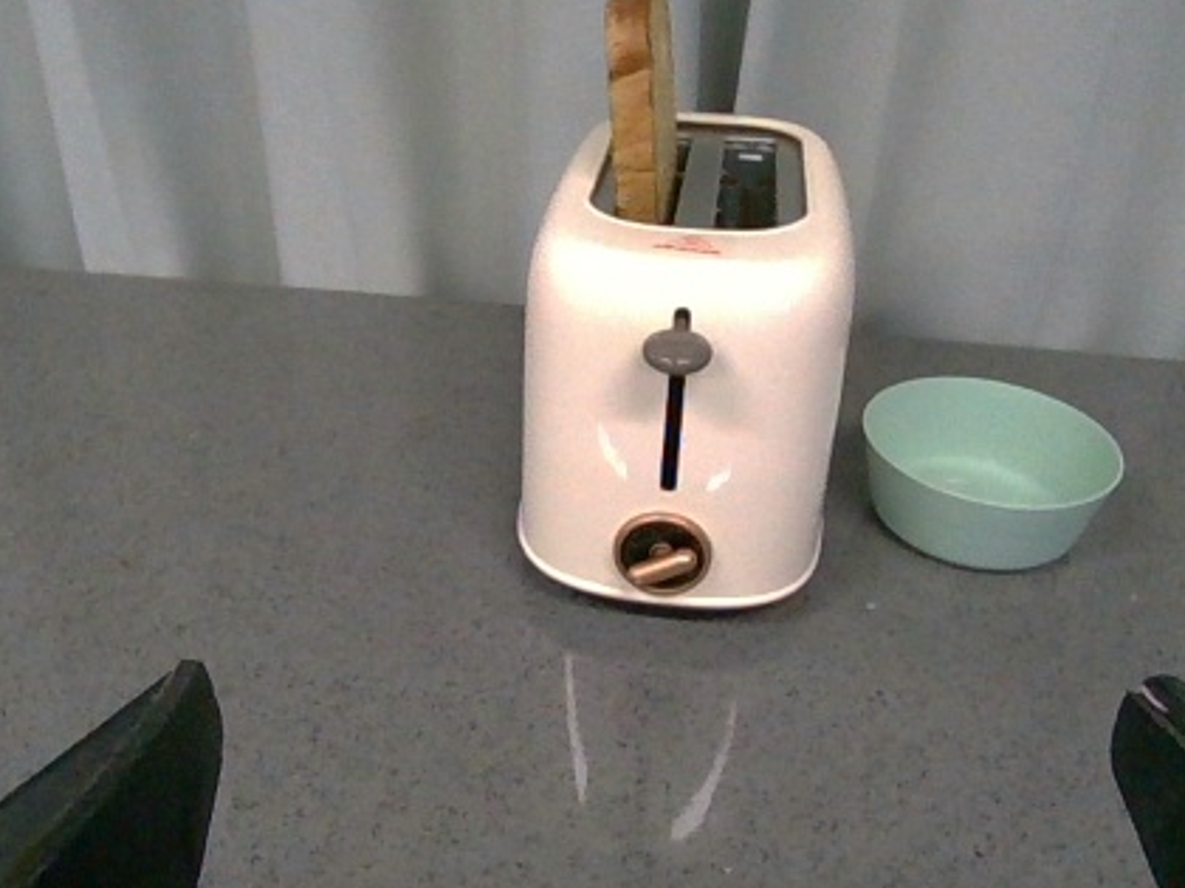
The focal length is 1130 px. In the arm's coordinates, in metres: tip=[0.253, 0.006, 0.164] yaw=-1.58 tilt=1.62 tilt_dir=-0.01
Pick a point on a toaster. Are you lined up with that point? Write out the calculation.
Toaster: at (687, 342)
Where the gripper would land if lowered vertically: below the picture
Error right in the picture ≈ 0.038 m
Error up in the picture ≈ 0.285 m
Picture right, in the arm's axes = (cos(yaw), sin(yaw)) = (cos(-1.58), sin(-1.58)) = (-0.009, -1.000)
Picture up, in the arm's axes = (-sin(yaw), cos(yaw)) = (1.000, -0.009)
Move = error right × picture right + error up × picture up = 0.038 × (-0.009, -1.000) + 0.285 × (1.000, -0.009) = (0.285, -0.041) m
Goal = tip + move = (0.253, 0.006) + (0.285, -0.041) = (0.538, -0.035) m
Length of the move = √(0.285² + (-0.041)²) = 0.288 m
Lined up (within 0.02 m)? 0.288 ≥ 0.02, so no
